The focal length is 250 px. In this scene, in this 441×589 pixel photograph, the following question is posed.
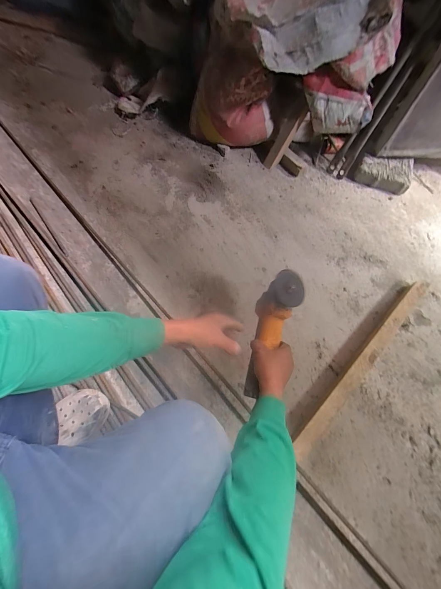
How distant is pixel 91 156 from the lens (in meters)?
0.980

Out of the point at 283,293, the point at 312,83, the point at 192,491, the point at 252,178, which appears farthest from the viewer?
the point at 252,178

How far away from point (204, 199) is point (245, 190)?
0.161 m

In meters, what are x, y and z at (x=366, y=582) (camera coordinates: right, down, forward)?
(0.292, 0.575, 0.502)

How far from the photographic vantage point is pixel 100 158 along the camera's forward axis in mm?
981

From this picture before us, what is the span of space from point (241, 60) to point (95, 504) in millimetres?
1074

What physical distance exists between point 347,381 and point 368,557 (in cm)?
34.1

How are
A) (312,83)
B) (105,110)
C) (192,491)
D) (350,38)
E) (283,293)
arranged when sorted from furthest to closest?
(105,110) → (312,83) → (350,38) → (283,293) → (192,491)

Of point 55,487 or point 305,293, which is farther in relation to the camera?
point 305,293

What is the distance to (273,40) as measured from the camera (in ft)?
2.390

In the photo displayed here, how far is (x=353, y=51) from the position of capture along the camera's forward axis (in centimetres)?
68.7

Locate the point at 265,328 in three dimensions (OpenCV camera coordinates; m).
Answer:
(0.098, 0.073, 0.545)

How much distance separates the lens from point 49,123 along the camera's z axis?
1.089 metres

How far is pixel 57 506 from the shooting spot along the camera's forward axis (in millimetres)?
275

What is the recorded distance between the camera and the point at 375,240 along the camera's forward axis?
85.6 centimetres

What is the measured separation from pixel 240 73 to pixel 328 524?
1215 millimetres

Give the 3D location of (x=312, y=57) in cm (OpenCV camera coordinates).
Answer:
(25.0, -64.3, 68.4)

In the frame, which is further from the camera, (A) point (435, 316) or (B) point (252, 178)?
(B) point (252, 178)

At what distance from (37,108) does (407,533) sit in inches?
72.77

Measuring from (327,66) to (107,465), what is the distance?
3.379 feet

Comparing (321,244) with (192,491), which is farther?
(321,244)

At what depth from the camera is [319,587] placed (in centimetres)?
49.7

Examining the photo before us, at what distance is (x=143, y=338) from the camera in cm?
36.0
